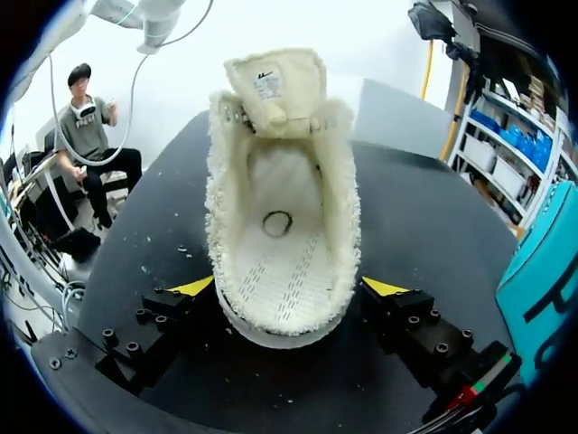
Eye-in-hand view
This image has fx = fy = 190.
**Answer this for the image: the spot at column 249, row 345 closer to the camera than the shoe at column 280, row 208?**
yes

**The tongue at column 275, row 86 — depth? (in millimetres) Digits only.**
145

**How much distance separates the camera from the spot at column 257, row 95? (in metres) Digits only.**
0.142

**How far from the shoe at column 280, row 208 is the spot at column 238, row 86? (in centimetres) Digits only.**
10.5

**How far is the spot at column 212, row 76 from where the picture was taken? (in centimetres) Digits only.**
106.5

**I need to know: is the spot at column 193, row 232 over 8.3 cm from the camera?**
yes

